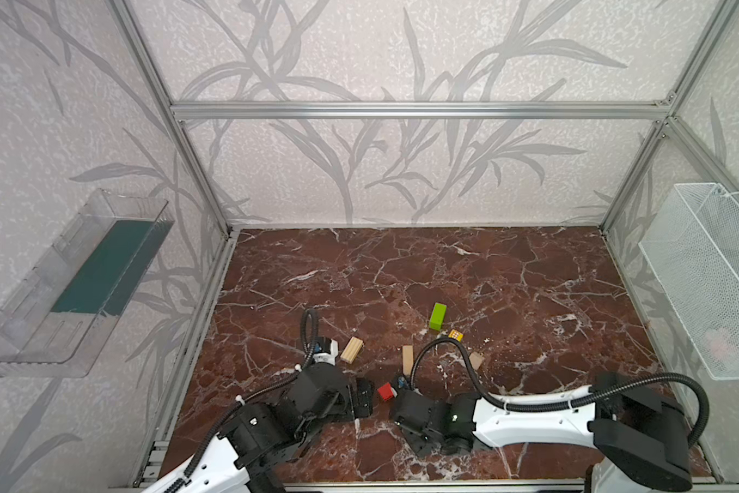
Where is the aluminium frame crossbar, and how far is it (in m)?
(181, 110), 0.957 m
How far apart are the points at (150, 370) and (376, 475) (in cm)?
56.9
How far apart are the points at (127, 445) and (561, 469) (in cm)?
89.7
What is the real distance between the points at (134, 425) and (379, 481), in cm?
54.2
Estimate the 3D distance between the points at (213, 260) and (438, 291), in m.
0.691
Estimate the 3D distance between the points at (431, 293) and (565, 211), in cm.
52.4
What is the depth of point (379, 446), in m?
0.833
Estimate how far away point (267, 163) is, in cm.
110.6
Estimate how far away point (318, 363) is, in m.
0.603
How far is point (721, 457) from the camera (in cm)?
85.1
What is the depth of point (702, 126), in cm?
90.2
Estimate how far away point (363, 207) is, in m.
1.231
